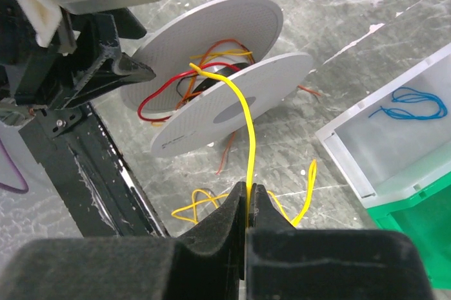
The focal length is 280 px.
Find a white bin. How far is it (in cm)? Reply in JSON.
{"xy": [393, 154], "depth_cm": 38.8}
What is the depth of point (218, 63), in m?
0.275
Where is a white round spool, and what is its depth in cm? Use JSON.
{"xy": [208, 118], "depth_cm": 27.3}
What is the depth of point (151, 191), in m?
0.432
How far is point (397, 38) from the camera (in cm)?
39.0
